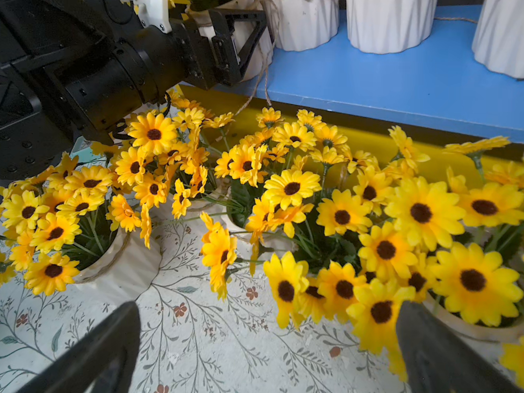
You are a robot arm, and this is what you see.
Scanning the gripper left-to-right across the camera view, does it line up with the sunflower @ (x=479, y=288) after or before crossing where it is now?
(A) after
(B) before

(A)

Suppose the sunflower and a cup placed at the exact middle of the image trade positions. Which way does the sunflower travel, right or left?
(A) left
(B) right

(A)

